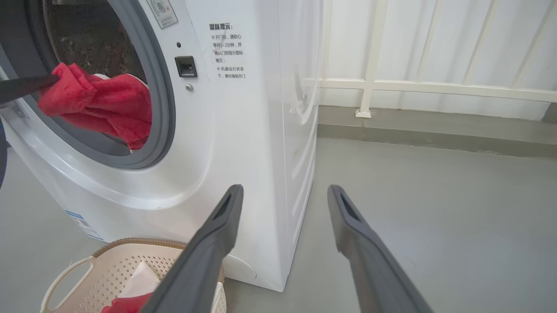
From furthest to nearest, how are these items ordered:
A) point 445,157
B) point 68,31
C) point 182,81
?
point 445,157 → point 68,31 → point 182,81

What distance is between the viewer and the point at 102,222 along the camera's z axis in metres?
0.481

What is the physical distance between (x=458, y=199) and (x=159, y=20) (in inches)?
32.72

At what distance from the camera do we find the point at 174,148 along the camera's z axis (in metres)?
0.297

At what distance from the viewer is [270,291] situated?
443 millimetres

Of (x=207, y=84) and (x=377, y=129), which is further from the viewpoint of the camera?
(x=377, y=129)

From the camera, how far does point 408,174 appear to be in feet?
2.393

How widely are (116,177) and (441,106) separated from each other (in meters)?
1.225

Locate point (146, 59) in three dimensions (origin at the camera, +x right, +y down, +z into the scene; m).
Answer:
(-0.137, -0.104, 0.228)

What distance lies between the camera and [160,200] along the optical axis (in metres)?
0.370

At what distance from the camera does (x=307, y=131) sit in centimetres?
44.0

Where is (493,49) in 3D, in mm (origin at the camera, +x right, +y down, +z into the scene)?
(839, -405, 759)

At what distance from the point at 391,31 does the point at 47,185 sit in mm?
1175

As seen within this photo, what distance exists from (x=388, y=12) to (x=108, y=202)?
1.060 meters

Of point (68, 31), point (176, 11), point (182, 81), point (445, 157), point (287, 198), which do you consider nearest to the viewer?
point (176, 11)

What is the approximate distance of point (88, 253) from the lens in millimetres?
555

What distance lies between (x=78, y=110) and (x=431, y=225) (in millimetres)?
761

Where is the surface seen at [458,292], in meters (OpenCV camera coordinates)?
(0.377, 0.280, 0.412)

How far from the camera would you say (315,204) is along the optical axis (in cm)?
63.4

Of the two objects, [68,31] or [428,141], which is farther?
[428,141]

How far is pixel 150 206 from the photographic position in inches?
14.79

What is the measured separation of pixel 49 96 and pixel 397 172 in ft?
2.844

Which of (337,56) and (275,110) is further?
(337,56)
